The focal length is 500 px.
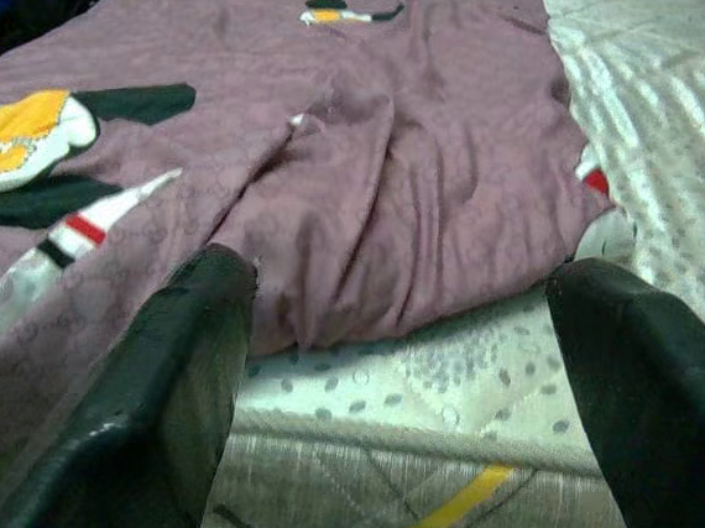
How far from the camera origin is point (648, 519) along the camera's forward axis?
0.231 feet

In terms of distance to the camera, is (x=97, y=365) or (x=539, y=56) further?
(x=539, y=56)

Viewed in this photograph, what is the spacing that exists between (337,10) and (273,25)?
0.098 meters

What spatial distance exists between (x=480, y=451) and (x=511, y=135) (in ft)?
0.787

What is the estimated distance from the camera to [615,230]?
30.1 cm

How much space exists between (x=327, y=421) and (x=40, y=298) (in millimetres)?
131

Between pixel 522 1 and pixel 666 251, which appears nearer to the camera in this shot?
pixel 666 251

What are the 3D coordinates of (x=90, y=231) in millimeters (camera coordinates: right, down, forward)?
(-111, -14, 217)

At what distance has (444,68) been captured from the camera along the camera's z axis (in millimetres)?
489

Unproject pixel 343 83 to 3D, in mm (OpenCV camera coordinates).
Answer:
(-6, -118, 327)

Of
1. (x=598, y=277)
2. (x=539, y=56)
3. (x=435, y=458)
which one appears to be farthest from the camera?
(x=539, y=56)

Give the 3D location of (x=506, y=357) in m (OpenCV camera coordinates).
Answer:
(0.081, 0.050, 0.268)

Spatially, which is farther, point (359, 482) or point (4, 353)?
point (359, 482)

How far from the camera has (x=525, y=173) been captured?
0.301 metres

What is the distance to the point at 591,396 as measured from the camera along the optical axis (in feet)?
0.280

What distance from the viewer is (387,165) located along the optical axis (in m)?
0.285

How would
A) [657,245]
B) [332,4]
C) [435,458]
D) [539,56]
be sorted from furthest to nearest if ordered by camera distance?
[332,4]
[539,56]
[657,245]
[435,458]

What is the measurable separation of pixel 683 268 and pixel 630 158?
0.135 meters

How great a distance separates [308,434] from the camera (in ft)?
0.782

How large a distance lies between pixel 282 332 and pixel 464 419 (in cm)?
9.6

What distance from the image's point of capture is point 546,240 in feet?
0.917

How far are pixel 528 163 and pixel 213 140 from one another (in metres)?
0.231

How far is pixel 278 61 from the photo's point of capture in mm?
515
